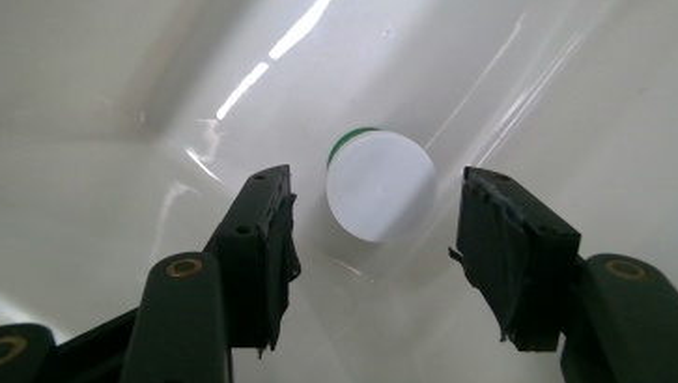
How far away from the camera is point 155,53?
18.4 cm

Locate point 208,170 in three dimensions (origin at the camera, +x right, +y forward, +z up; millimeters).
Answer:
(-64, 198, 10)

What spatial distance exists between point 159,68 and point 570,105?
0.641ft

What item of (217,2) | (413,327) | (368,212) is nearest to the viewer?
(368,212)

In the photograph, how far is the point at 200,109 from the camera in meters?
0.194

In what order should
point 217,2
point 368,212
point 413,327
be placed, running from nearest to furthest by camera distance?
point 368,212 → point 217,2 → point 413,327

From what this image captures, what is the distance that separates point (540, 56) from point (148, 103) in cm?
18.8

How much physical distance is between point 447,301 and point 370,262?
4.7 cm

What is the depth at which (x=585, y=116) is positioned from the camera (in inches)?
7.22

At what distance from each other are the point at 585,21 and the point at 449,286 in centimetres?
14.5

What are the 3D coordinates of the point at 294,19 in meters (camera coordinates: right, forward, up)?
(-0.021, 0.188, 0.080)

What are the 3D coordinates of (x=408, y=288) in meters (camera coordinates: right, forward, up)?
(0.036, 0.214, -0.051)

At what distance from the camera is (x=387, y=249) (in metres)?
0.209

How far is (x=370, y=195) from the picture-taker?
145mm

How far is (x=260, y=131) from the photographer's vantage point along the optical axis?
0.645 ft

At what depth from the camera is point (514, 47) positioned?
0.631 ft

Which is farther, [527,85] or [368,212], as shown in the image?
[527,85]

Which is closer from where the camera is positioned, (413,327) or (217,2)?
(217,2)

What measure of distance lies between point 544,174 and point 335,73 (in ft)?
0.358

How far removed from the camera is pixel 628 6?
0.610 feet

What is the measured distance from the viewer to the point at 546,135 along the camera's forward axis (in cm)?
19.6

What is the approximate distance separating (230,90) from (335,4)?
2.49 inches
